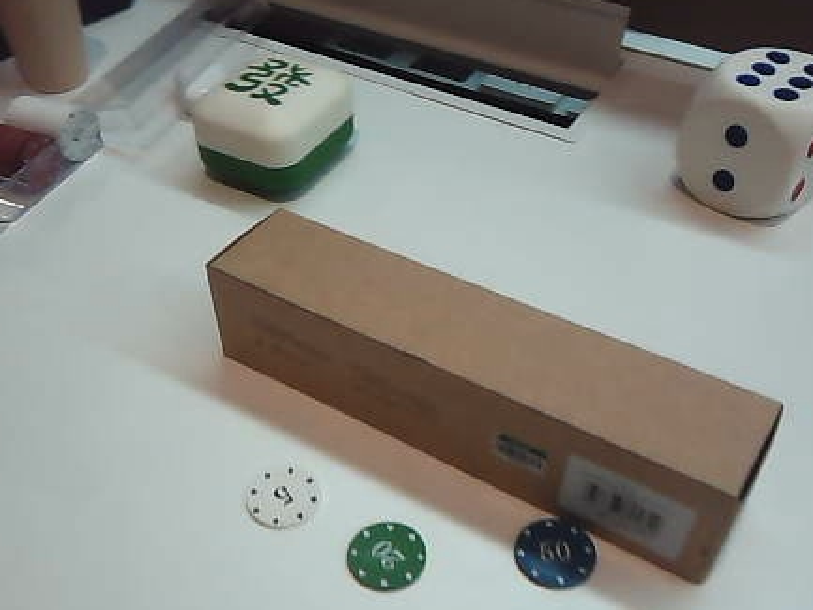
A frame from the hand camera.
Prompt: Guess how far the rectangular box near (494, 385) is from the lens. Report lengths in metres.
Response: It's 0.397 metres away.

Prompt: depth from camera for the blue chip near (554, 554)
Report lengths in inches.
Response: Approximately 16.2 inches.

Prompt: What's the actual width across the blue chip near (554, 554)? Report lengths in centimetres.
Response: roughly 3.8 centimetres

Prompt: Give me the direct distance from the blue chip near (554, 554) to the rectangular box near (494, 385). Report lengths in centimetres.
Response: That's roughly 8.8 centimetres.

